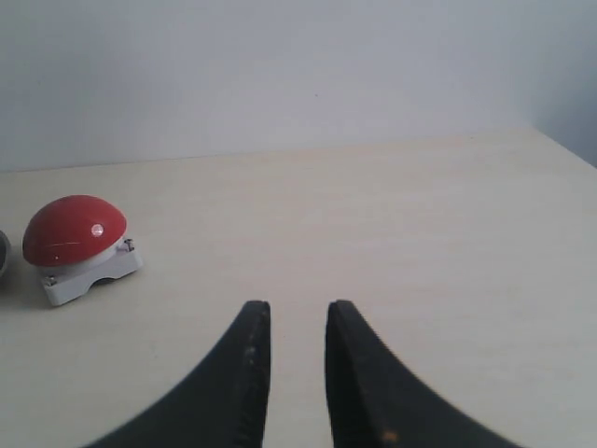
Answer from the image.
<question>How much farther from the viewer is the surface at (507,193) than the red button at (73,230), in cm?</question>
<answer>13.6</answer>
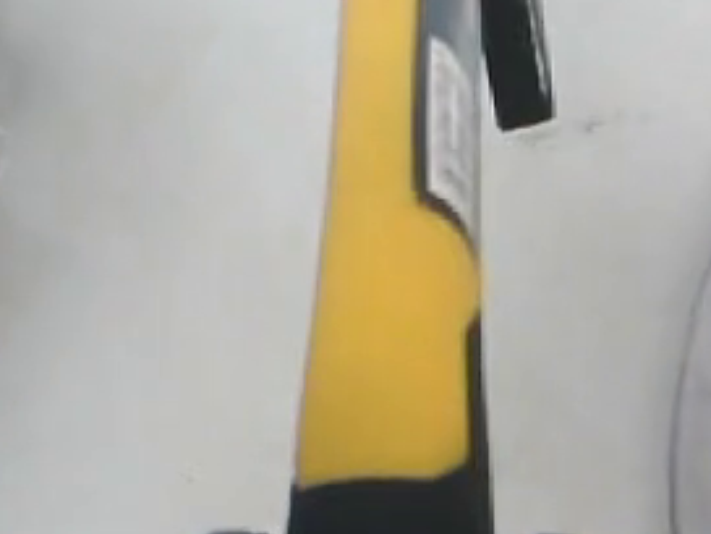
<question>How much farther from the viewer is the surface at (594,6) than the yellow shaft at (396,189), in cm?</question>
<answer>30.3</answer>
